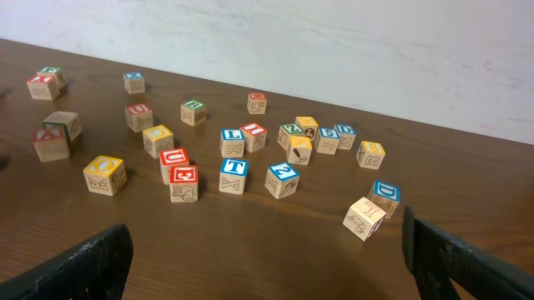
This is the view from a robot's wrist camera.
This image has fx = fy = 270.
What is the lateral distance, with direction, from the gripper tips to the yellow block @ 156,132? 0.144 metres left.
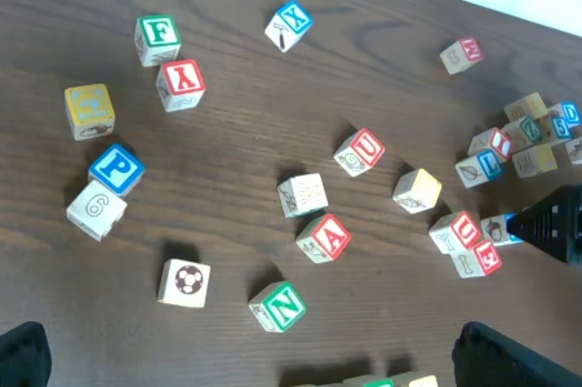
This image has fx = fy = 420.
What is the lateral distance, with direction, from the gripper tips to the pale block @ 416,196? 0.163 metres right.
